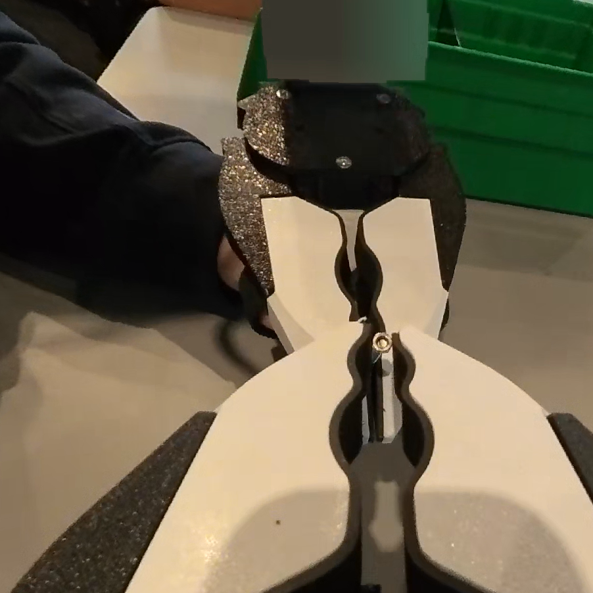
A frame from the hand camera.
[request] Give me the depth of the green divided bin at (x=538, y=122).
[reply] roughly 34.8 centimeters
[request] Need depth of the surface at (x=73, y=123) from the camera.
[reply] roughly 29.8 centimeters
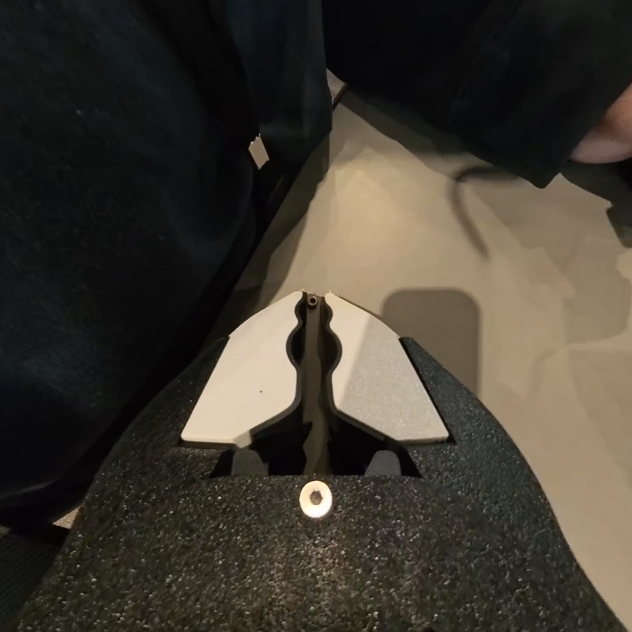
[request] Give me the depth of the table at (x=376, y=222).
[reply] roughly 15.7 centimeters
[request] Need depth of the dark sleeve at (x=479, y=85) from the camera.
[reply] roughly 13.5 centimeters
